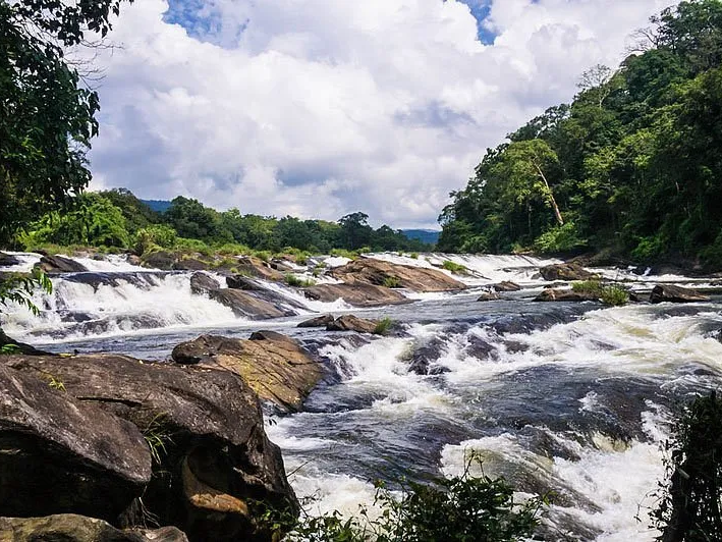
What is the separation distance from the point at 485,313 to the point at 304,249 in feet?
177

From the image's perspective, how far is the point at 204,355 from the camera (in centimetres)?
978

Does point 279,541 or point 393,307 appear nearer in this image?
point 279,541

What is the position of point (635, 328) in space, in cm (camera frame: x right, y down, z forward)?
(757, 159, 1552)

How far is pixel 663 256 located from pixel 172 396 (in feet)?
126

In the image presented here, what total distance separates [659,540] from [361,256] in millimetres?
39741

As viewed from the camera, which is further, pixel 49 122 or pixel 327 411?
pixel 327 411

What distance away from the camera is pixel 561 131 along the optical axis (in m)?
57.8

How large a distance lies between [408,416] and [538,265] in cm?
4047

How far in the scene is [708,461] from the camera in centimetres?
360

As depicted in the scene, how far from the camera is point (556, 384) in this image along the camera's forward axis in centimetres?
1082

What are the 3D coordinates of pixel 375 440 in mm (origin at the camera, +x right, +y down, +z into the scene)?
(197, 2347, 7804)

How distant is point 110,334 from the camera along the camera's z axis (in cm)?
1669

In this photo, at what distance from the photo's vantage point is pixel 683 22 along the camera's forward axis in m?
62.3

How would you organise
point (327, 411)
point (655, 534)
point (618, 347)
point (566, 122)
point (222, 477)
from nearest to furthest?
point (222, 477) < point (655, 534) < point (327, 411) < point (618, 347) < point (566, 122)

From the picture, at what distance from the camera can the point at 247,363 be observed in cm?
995

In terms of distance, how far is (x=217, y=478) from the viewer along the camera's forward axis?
439 cm

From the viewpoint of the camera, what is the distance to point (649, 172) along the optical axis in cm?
3723

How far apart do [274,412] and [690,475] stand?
256 inches

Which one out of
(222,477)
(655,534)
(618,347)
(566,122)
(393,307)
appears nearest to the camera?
(222,477)

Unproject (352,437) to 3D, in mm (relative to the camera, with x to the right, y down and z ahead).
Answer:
(-115, 2344, 7937)

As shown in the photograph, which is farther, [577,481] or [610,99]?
[610,99]

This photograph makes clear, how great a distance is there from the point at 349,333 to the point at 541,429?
6.47 metres
